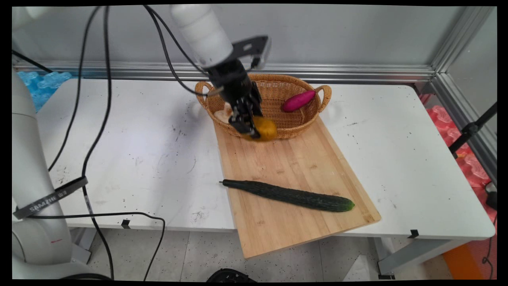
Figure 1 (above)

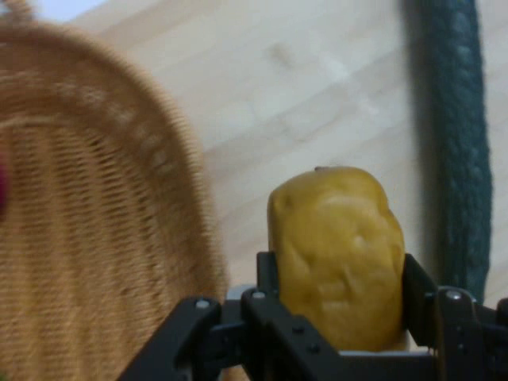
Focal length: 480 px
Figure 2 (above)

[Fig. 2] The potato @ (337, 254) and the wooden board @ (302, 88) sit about 22.2 centimetres from each other.
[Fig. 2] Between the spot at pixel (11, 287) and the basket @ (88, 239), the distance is 5.7 centimetres.
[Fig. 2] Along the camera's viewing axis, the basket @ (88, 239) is 33.2 centimetres out.
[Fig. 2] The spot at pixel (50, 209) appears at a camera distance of 32.8 centimetres.
